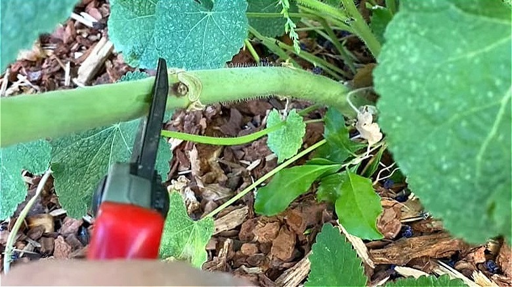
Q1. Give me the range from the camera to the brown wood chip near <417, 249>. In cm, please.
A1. 79.3 centimeters

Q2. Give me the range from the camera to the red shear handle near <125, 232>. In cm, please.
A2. 51.4 centimeters

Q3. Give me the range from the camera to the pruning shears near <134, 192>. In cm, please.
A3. 53.0 centimeters

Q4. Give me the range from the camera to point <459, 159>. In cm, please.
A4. 52.8 centimeters

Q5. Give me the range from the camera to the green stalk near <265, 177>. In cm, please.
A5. 78.4 centimeters

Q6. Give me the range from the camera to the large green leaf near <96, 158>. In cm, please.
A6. 73.7 centimeters

